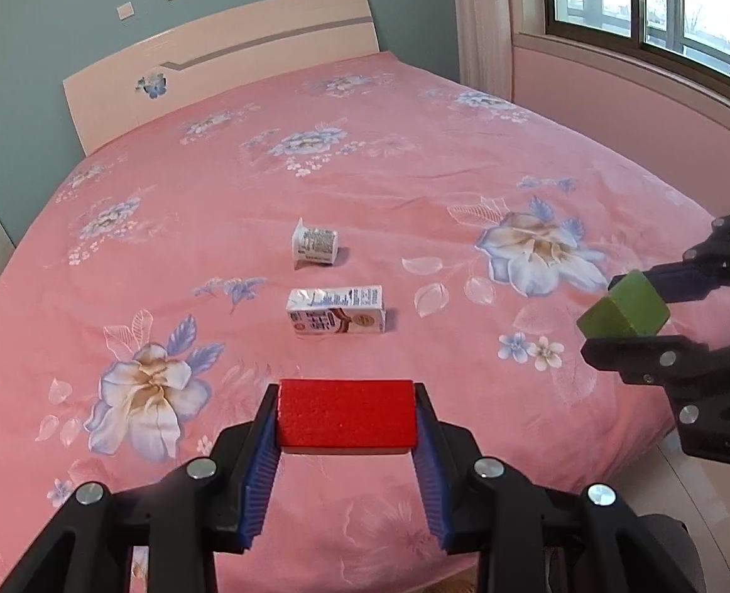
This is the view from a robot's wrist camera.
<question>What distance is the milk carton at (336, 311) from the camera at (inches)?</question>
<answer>Roughly 18.4 inches</answer>
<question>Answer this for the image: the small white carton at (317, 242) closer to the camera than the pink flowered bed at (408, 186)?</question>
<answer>Yes</answer>
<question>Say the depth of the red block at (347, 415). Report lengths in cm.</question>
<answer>Roughly 10.3 centimetres</answer>
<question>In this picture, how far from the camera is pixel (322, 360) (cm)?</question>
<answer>Roughly 45.9 centimetres</answer>
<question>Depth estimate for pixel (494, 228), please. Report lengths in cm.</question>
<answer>Roughly 59.3 centimetres</answer>
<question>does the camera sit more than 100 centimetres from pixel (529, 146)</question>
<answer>No</answer>
